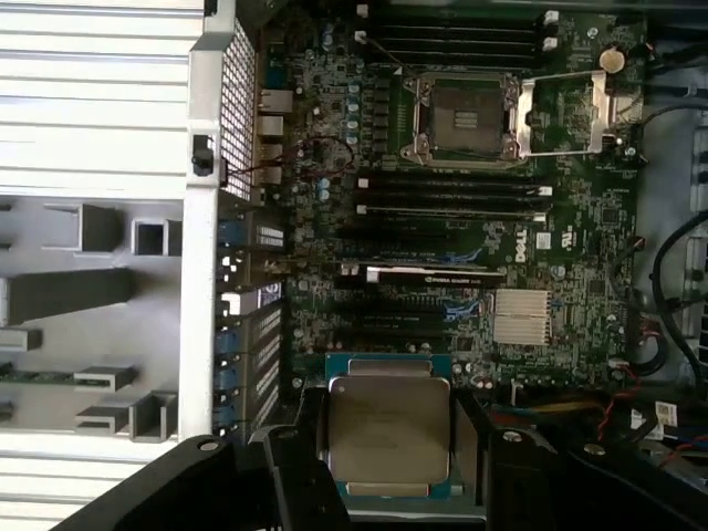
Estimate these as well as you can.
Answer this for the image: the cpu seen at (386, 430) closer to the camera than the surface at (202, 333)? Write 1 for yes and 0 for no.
1
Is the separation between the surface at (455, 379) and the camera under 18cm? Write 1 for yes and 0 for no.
0
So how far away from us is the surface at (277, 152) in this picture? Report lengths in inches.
14in, roughly.
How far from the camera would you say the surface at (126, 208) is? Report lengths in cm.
38cm or so.
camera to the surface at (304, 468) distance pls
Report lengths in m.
Its depth is about 0.10m.
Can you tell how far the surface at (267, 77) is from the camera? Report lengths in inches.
Roughly 14in from the viewpoint.
